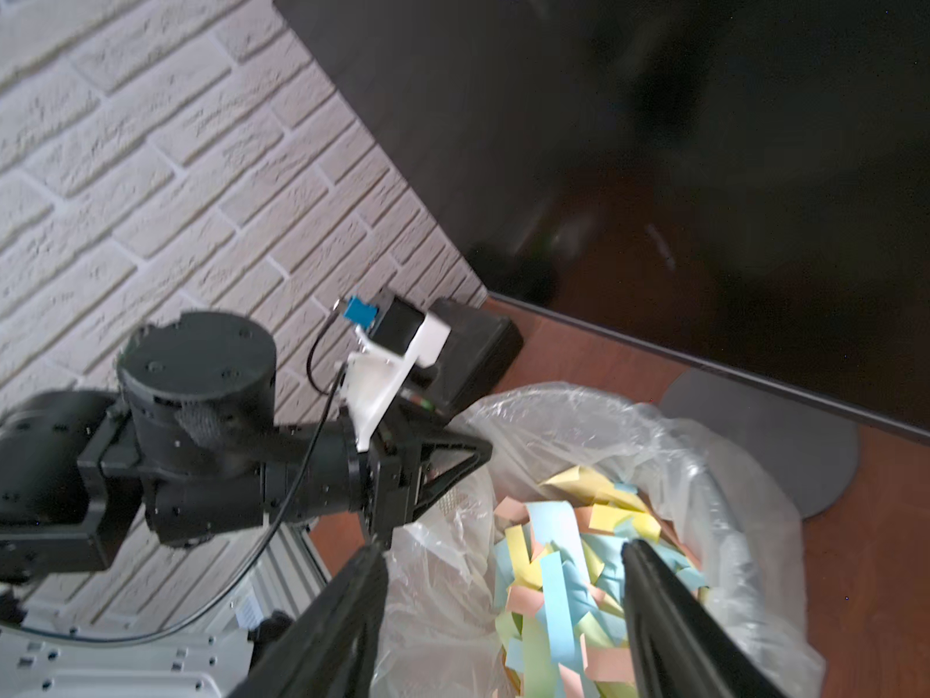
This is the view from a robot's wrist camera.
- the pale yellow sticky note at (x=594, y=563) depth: 32.1 cm
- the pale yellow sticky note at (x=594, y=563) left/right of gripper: Right
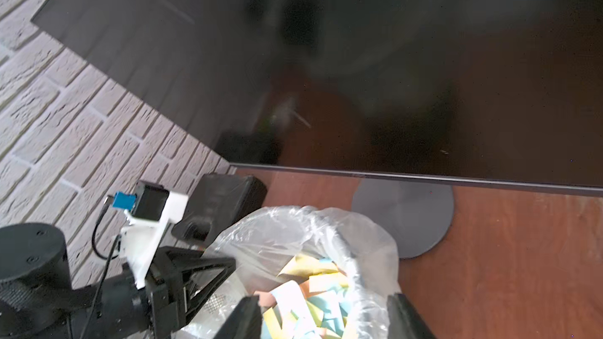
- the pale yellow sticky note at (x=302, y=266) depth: 38.9 cm
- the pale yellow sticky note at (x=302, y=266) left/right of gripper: Left
